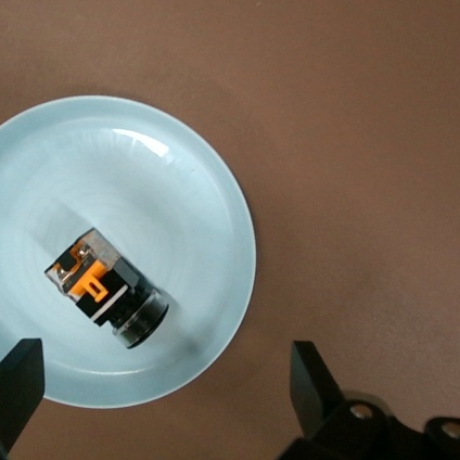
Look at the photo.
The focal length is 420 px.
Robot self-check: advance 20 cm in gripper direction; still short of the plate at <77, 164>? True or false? False
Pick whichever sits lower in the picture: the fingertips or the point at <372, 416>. The point at <372, 416>
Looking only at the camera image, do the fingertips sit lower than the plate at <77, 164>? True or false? True
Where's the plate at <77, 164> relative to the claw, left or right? left
